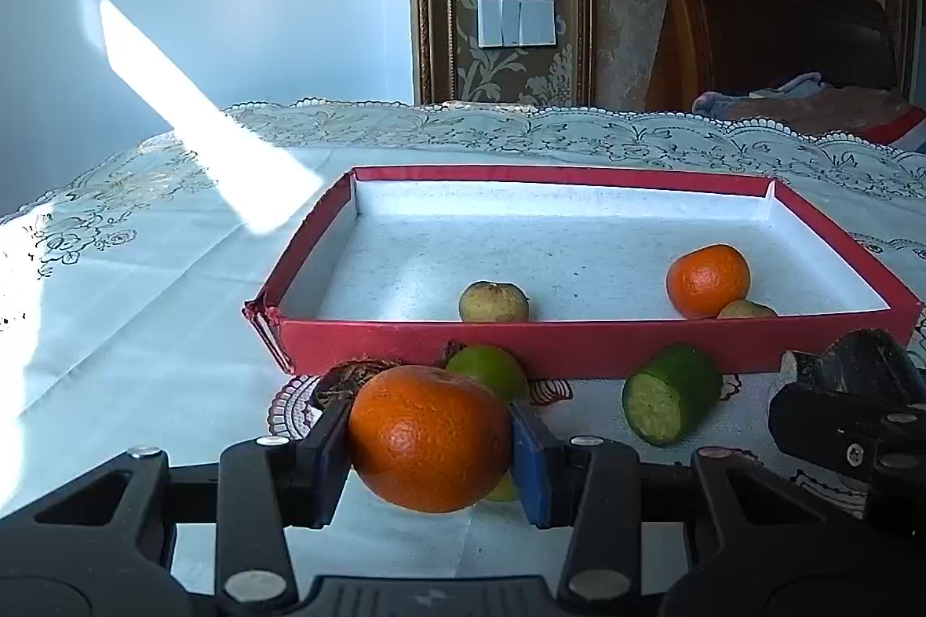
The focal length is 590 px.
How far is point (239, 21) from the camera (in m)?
0.838
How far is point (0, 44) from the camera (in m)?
0.661
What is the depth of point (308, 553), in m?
0.167
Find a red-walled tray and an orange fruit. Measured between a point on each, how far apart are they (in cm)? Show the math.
Red-walled tray: pixel (372, 275), depth: about 32.8 cm
Orange fruit: pixel (428, 435), depth: about 12.5 cm
Difference across the image: about 4.6 cm
Depth difference = 32.8 - 12.5 = 20.3 cm
Total distance = sqrt(difference across the image^2 + depth difference^2) = sqrt(4.6^2 + 20.3^2) = 20.8 cm
